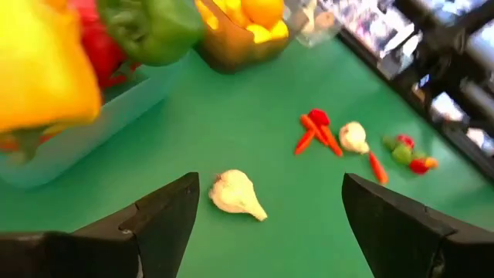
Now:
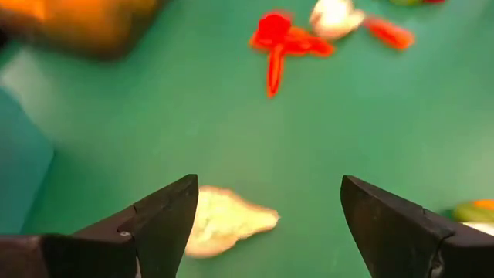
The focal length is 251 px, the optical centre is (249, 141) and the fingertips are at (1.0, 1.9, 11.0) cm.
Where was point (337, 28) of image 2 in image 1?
[354, 144]
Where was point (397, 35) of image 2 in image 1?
[381, 173]
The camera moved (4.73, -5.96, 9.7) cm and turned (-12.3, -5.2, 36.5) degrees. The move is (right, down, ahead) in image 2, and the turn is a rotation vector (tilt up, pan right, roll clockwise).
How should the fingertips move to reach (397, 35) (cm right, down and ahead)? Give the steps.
Match in image 1: (381, 173)
Lens distortion: small, but there's too little parallax to triangulate reliably
Estimated depth ≈ 27.6 cm
Right of the camera ≈ 16.5 cm
Down from the camera ≈ -11.8 cm
From the fingertips = (right, down, depth) - fingertips = (16.5, -11.8, 27.6) - (1.0, 1.9, 11.0) = (15.5, -13.7, 16.6) cm
Between the fingers? no
